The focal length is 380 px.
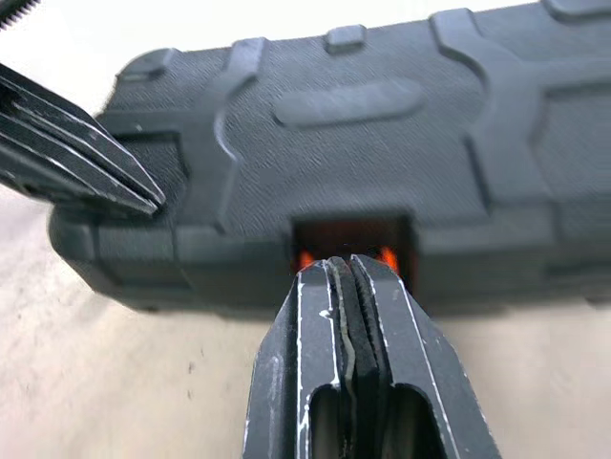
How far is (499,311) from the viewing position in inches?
5.11

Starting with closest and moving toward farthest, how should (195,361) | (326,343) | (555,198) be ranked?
(326,343), (555,198), (195,361)

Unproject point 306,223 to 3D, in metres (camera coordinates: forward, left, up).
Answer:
(0.114, -0.001, 0.002)

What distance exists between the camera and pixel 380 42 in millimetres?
157

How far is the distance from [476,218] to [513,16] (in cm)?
10.0

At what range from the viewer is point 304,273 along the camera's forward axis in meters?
0.08

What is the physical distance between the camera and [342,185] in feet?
0.38

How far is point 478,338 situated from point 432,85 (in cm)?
9.0

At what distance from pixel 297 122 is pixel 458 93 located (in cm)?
5.8

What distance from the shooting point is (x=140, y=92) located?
169 millimetres

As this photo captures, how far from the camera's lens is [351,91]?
14.2 centimetres

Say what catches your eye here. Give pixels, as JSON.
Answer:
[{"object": "orange latch", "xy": [305, 259]}]

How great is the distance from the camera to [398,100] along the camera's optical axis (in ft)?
0.44

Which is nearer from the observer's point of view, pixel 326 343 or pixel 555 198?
pixel 326 343

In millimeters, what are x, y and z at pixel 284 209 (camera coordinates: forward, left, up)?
(116, 5, 7)

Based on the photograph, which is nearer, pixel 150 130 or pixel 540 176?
pixel 540 176

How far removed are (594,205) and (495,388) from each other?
63 millimetres

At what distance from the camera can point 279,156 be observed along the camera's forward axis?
130mm
